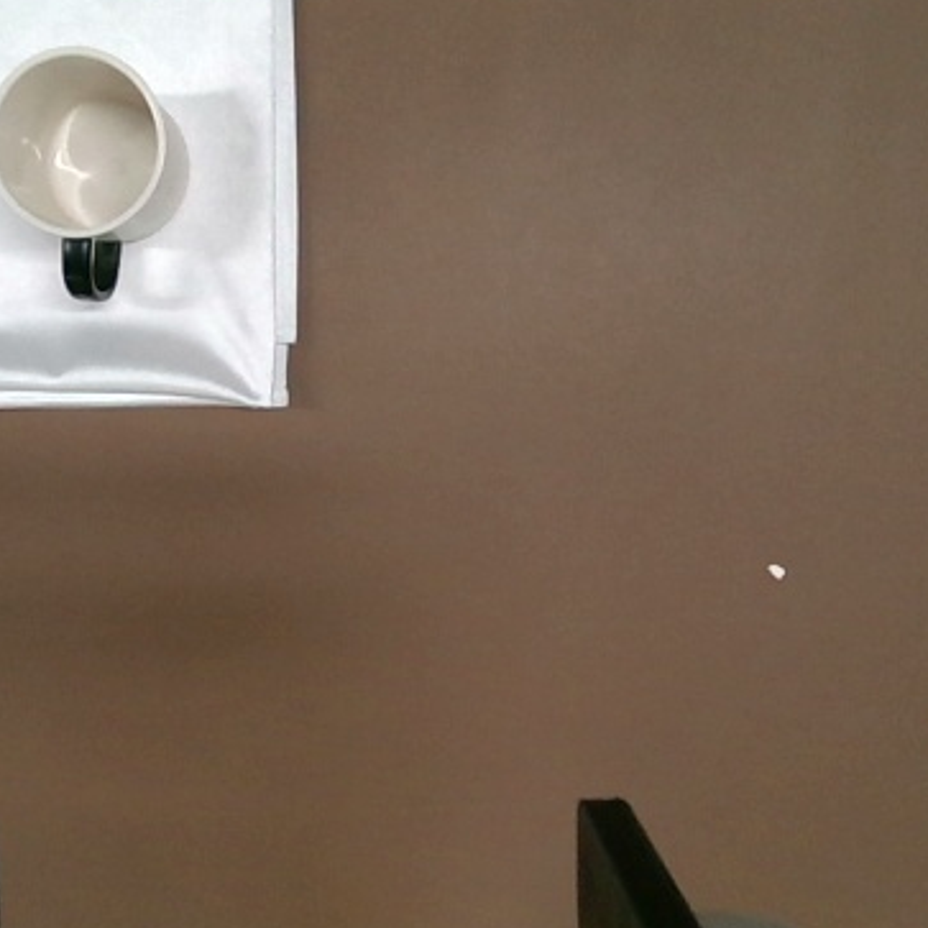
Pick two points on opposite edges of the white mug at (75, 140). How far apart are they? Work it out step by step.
Real size ≈ 10.7 cm
Edges: (23, 63), (141, 236)
Apparent size = √((141 − 23)² + (236 − 63)²) = 209 px
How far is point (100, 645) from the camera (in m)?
0.624
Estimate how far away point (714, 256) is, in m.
0.583
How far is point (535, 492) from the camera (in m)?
0.603
